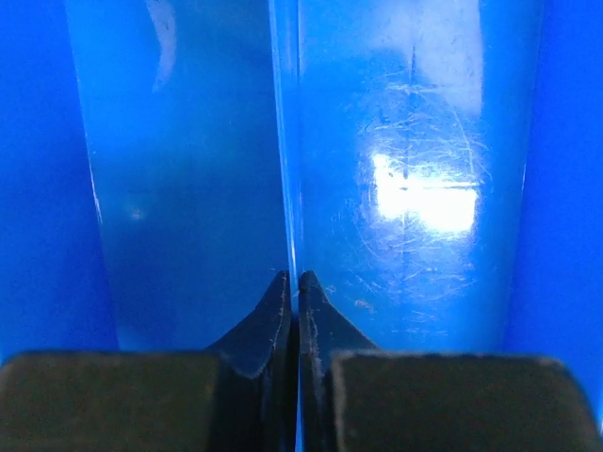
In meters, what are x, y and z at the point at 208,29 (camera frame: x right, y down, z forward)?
(-0.035, -0.074, 0.153)

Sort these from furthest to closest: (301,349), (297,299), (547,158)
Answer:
(547,158)
(297,299)
(301,349)

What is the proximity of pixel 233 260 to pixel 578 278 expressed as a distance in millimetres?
126

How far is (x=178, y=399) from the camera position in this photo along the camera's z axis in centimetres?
3.1

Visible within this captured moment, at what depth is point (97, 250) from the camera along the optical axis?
0.571 feet

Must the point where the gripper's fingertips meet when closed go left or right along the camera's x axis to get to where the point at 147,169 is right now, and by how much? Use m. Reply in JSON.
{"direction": "left", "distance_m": 0.062}

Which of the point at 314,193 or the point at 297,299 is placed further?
the point at 314,193

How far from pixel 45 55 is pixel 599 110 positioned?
0.189 metres

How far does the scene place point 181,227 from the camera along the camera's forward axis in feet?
0.565

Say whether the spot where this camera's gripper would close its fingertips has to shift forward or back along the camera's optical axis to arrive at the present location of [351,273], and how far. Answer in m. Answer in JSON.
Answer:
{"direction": "forward", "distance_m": 0.022}

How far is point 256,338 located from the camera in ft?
0.276

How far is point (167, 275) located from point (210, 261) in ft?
0.069

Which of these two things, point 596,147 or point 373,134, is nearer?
point 596,147

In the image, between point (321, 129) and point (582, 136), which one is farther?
point (321, 129)

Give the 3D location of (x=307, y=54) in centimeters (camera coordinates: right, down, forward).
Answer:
(0.2, -6.4, 15.3)

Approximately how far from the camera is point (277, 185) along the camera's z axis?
0.164m

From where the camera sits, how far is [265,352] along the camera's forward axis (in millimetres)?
76

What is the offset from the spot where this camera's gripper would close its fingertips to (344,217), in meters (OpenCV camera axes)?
(0.019, -0.023, 0.017)

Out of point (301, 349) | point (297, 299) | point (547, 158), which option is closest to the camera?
point (301, 349)

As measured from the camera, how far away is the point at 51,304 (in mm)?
153

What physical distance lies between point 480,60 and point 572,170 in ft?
0.166

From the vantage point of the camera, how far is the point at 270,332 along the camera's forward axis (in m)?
0.088

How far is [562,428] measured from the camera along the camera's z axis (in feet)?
0.098

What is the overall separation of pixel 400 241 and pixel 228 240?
72 mm

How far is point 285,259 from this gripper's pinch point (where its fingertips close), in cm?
2.3

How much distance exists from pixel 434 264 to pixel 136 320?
0.440 ft

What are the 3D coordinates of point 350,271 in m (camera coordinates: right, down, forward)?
(0.020, 0.019, 0.171)
